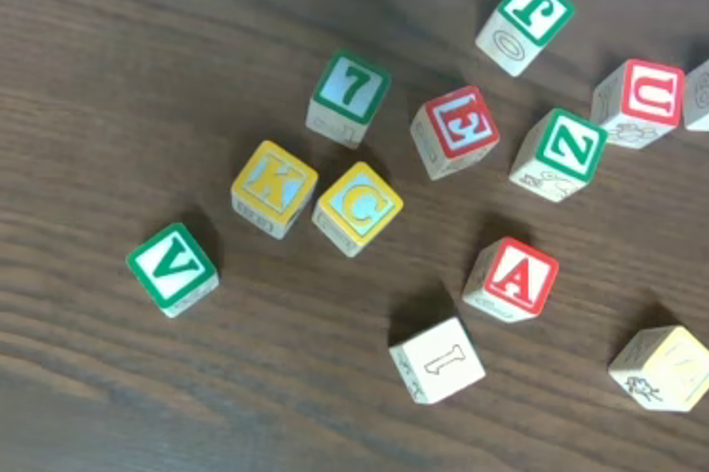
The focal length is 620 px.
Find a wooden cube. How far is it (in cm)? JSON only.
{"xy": [668, 370], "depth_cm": 28.5}
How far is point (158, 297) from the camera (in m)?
0.273
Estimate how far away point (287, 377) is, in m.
0.303
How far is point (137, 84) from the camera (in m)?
0.314
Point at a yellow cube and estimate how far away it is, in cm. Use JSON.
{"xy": [358, 206], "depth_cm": 28.3}
